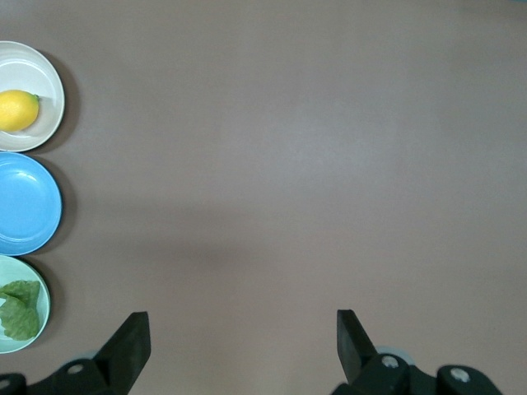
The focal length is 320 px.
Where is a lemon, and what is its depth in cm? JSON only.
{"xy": [16, 110], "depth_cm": 55.4}
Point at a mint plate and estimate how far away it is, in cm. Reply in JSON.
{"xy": [44, 289], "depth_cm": 61.0}
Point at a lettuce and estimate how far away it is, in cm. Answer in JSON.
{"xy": [19, 309], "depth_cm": 58.9}
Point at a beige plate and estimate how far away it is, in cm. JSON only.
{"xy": [48, 78], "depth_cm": 58.3}
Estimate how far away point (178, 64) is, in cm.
59.8
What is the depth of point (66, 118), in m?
0.603
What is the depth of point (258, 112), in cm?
60.6
